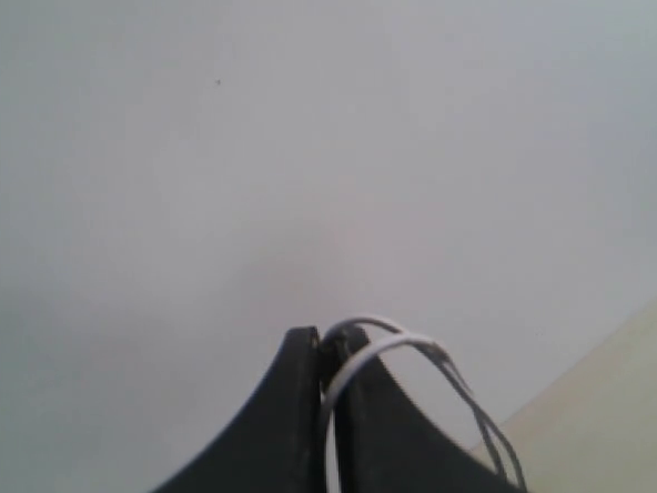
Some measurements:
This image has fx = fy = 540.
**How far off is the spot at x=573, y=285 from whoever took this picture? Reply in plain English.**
It's roughly 48.2 cm from the lens.

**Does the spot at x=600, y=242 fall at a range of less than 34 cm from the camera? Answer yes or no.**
No

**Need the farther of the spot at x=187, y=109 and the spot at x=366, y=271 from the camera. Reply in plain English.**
Farther: the spot at x=366, y=271

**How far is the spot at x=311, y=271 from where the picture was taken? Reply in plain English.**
Roughly 39.1 cm.

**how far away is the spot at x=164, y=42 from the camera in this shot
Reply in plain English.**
33.8 cm.

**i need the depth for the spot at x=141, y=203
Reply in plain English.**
Approximately 34.5 cm.

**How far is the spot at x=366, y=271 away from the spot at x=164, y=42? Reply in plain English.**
About 20.8 cm, straight-line.

